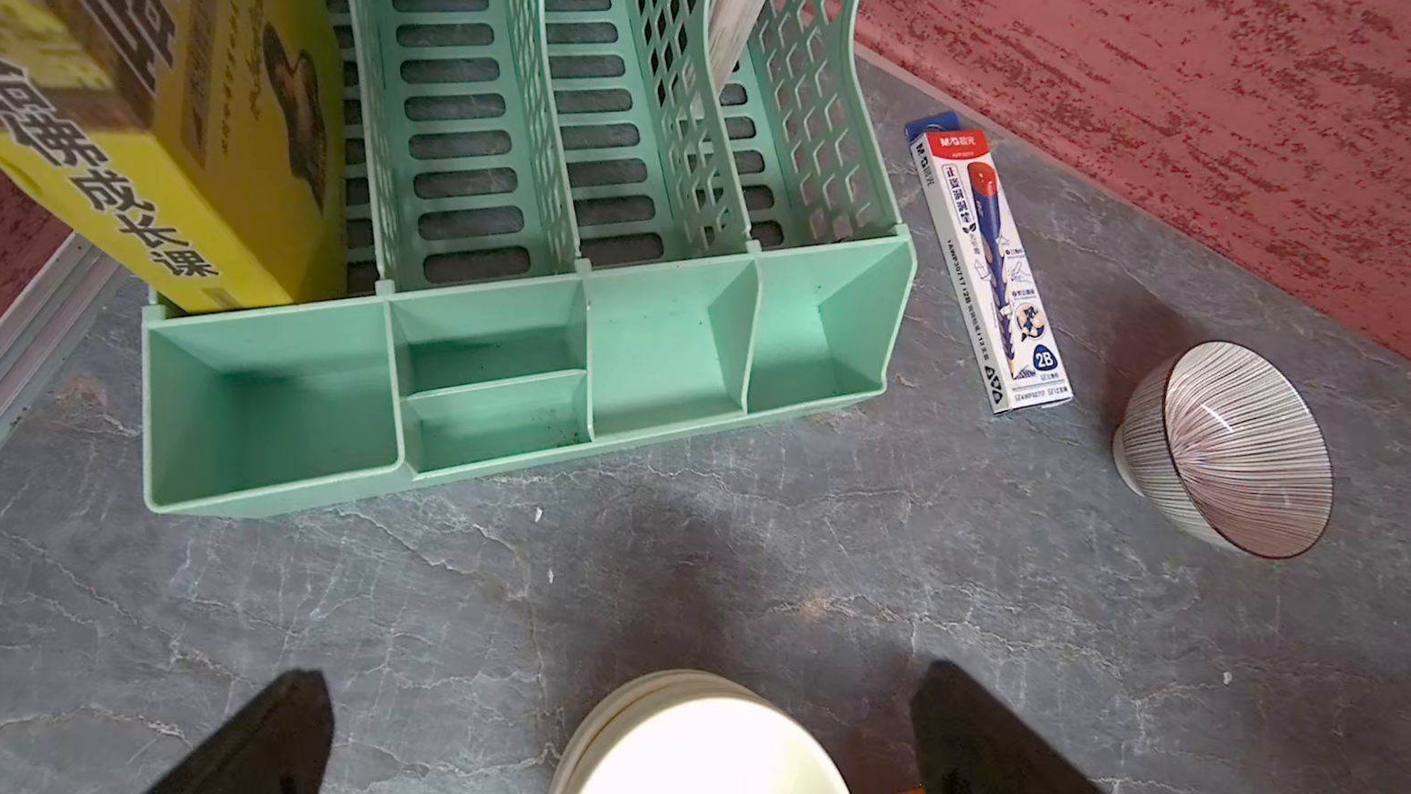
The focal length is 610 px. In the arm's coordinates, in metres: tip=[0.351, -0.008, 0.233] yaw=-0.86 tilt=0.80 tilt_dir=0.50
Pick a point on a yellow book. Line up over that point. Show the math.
Yellow book: pixel (41, 50)
Spot straight below the gripper: (527, 599)
Error right in the image ≈ -0.108 m
Error up in the image ≈ 0.104 m
Image right, in the arm's axes = (cos(yaw), sin(yaw)) = (cos(-0.86), sin(-0.86)) = (0.652, -0.758)
Image up, in the arm's axes = (-sin(yaw), cos(yaw)) = (0.758, 0.652)
Move = error right * image right + error up * image up = -0.108 * (0.652, -0.758) + 0.104 * (0.758, 0.652) = (0.008, 0.150) m
Goal = tip + move = (0.351, -0.008) + (0.008, 0.150) = (0.359, 0.142) m
Distance to move = sqrt(0.008^2 + 0.150^2) = 0.150 m
Lined up before the move (within 0.02 m)? 0.150 >= 0.02, so no
